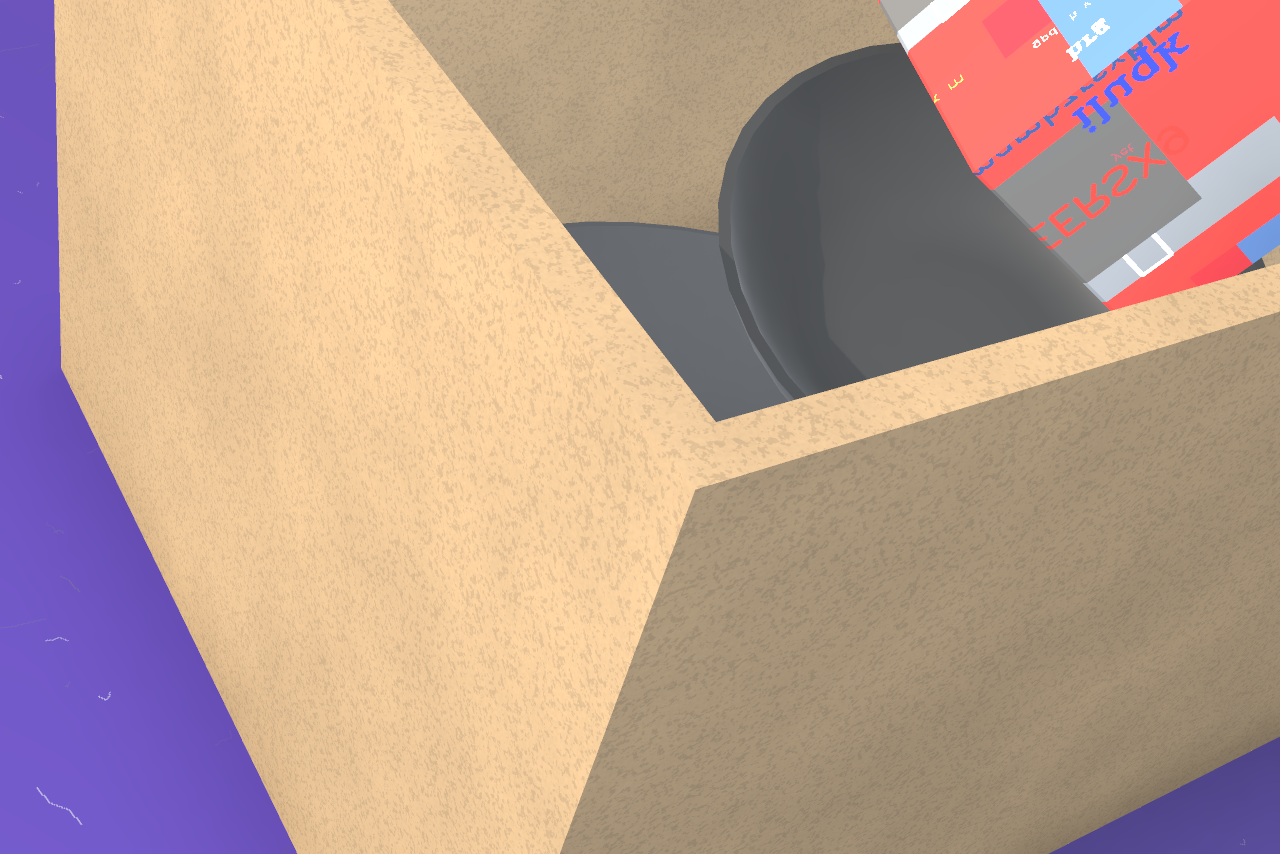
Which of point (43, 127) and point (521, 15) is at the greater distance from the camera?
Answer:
Point (43, 127)
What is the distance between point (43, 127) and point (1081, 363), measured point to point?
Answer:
0.436 meters
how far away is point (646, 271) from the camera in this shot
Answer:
0.512 meters
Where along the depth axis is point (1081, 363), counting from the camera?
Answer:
0.250 meters
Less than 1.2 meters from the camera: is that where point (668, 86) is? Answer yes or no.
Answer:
Yes
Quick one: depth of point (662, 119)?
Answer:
0.548 meters
